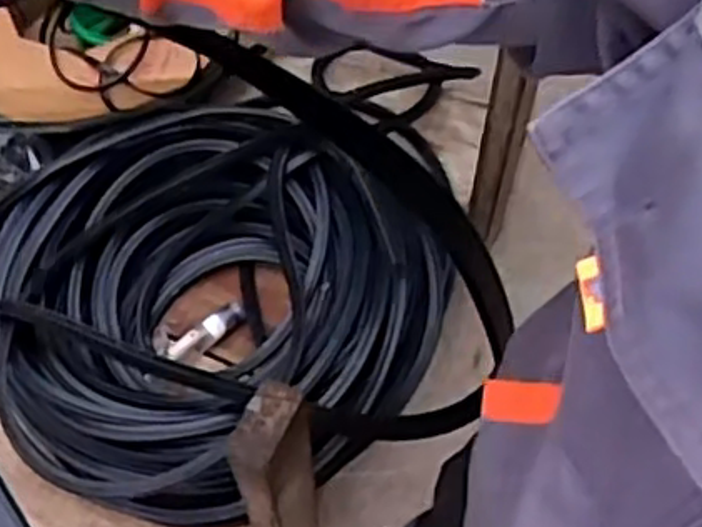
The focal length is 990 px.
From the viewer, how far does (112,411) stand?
111.7cm

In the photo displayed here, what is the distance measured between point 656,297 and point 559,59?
0.218 metres

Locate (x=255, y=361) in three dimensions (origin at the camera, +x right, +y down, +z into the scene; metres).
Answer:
(-0.124, 0.124, 1.222)

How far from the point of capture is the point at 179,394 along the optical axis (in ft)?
3.798

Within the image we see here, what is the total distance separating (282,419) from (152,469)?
385 mm

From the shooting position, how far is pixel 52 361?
1.147 meters

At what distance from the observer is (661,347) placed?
0.886 feet

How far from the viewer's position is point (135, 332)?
1331mm

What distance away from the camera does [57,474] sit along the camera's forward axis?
41.81 inches

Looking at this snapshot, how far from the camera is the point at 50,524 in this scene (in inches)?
47.01

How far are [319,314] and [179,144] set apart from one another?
0.325m

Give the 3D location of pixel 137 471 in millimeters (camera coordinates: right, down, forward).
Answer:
(-250, 242, 1106)

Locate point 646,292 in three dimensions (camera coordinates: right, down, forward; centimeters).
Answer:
(7.6, 0.9, 27.4)

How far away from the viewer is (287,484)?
864 mm

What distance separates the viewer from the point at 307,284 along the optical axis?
1.252m
